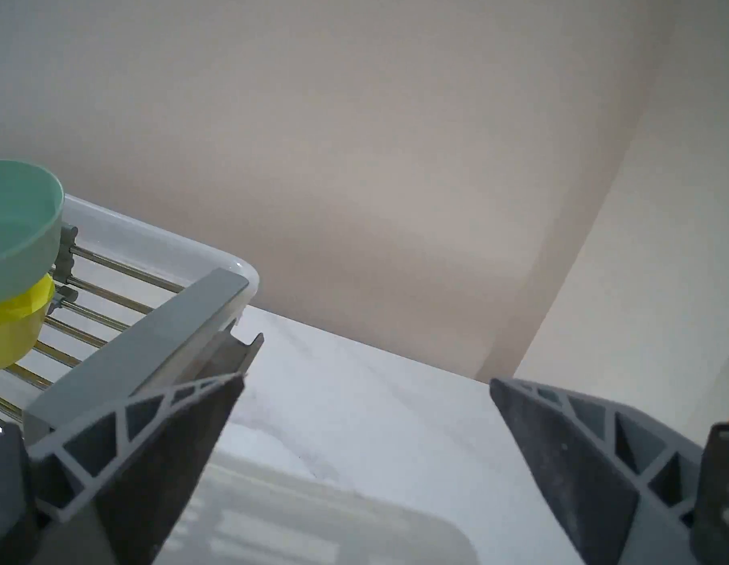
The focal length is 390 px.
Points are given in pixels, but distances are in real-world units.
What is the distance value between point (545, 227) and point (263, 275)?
0.793 m

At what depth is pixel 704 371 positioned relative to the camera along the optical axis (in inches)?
24.32

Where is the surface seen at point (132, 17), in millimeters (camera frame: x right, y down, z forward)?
(-574, -647, 839)

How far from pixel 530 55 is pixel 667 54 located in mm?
414

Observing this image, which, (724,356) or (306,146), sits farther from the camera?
(306,146)

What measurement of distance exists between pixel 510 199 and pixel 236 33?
806 mm

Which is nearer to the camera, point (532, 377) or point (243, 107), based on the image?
point (243, 107)

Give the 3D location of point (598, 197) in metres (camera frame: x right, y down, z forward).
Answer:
(0.650, -0.236, 1.025)

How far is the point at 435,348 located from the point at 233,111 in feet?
2.804

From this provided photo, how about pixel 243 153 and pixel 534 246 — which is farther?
pixel 534 246

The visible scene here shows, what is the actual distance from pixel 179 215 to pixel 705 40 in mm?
1429

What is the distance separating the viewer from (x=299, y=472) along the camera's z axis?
46.7 centimetres

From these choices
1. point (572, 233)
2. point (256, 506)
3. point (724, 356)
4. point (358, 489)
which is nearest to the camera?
point (256, 506)

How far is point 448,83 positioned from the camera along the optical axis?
91.9 cm

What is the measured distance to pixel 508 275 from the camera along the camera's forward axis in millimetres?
1096

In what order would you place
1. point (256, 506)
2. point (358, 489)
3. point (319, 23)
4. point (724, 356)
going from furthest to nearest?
point (319, 23) → point (724, 356) → point (358, 489) → point (256, 506)

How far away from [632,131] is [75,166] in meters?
1.509

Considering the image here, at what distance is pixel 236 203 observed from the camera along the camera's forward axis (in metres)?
1.009

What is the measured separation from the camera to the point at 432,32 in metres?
0.877

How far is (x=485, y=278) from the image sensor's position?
3.602ft

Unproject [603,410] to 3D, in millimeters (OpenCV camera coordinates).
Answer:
(52, 28, 80)

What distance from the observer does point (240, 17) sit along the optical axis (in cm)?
85.4

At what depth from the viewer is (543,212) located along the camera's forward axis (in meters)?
1.037
